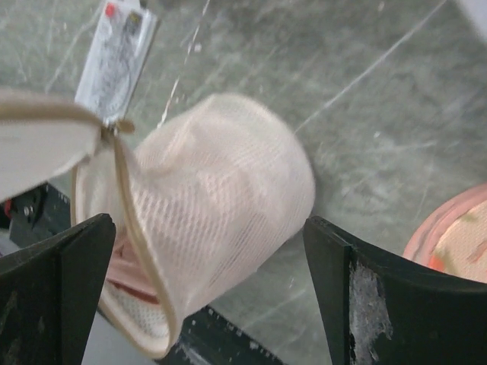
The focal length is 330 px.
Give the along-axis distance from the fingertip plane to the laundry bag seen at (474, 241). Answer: 43 millimeters.
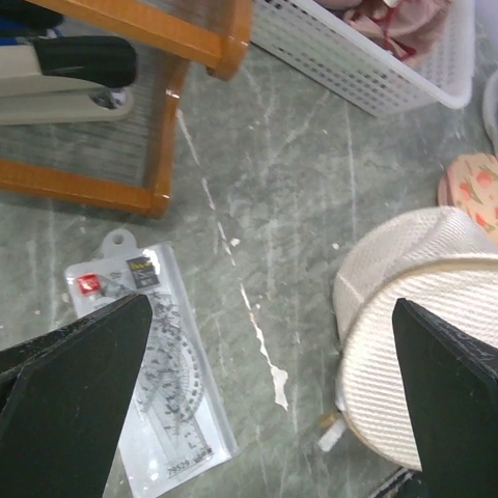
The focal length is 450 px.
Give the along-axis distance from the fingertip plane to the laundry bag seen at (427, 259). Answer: 93 millimeters.
